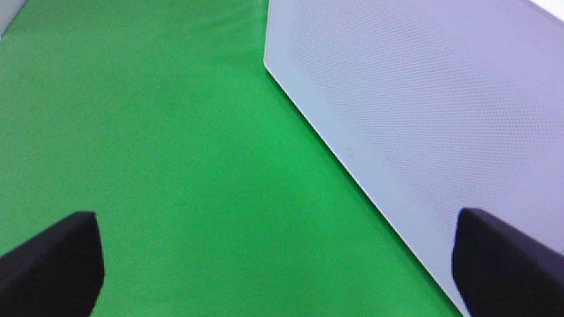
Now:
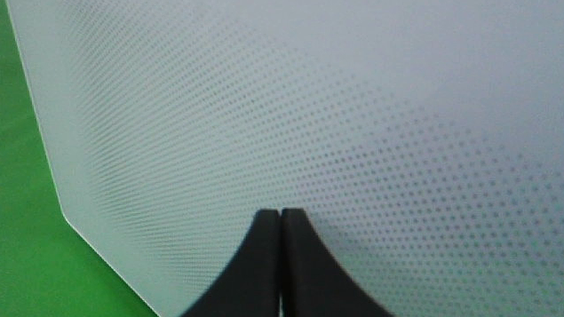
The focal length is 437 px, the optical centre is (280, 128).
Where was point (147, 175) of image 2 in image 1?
[326, 28]
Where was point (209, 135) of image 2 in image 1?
[362, 7]
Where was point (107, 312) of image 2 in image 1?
[279, 108]
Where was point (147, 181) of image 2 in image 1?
[325, 31]
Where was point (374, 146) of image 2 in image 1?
[422, 13]
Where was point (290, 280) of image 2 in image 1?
on the gripper
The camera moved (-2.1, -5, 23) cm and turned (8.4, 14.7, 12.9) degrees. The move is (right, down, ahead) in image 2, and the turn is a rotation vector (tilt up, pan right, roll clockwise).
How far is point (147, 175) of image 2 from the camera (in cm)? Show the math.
Same point in image 1: (326, 28)
Lens distortion: small
With the camera's turn undone = (326, 28) rotated by (-8.4, -14.7, -12.9) degrees = (198, 98)
Disparity in y = 98 - 175 = -77 px
Pixels from centre = 98 - 128 = -30 px
Depth = (focal length * move down - pixels from centre * move ahead) / disparity = (437 * (-5) - (-30) * 23) / (-77) = (-2185 - (-690)) / (-77) = -1495 / (-77) = 19.4 cm
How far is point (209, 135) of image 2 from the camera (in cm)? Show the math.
Same point in image 1: (362, 7)
Lens distortion: small
With the camera's turn undone = (362, 7) rotated by (-8.4, -14.7, -12.9) degrees = (228, 72)
Disparity in y = 72 - 135 = -63 px
Pixels from centre = 72 - 128 = -56 px
Depth = (focal length * move down - pixels from centre * move ahead) / disparity = (437 * (-5) - (-56) * 23) / (-63) = (-2185 - (-1288)) / (-63) = -897 / (-63) = 14.2 cm
